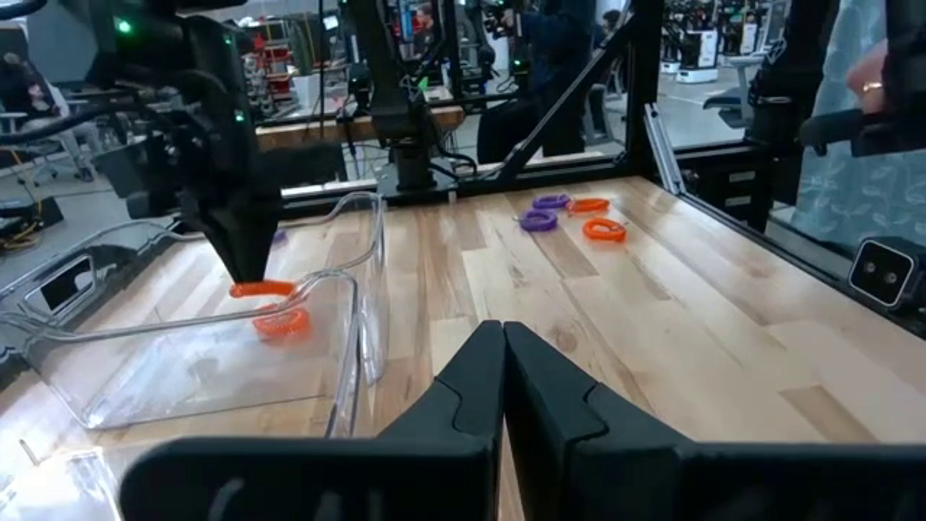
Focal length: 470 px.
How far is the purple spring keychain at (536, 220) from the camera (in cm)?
60.6
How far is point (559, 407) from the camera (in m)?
0.068
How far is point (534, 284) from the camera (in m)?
0.470
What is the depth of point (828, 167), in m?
2.242
